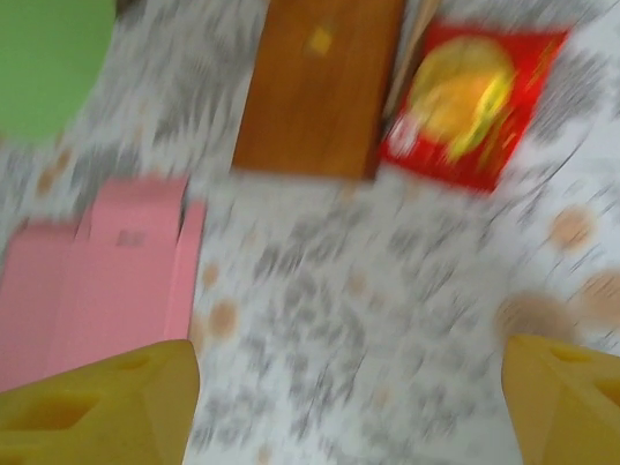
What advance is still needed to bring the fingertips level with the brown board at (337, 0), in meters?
0.288 m

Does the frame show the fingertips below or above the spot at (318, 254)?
below

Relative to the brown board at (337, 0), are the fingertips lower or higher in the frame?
lower

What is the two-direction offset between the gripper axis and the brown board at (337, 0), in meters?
left: 0.004 m; up: 0.057 m

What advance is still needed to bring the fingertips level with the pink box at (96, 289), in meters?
0.286 m

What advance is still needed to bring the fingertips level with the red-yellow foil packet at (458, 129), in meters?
0.183 m

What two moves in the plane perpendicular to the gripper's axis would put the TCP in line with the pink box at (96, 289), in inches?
left: 9.5 in; down: 8.0 in

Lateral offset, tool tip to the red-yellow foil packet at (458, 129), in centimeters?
right: 6.7 cm

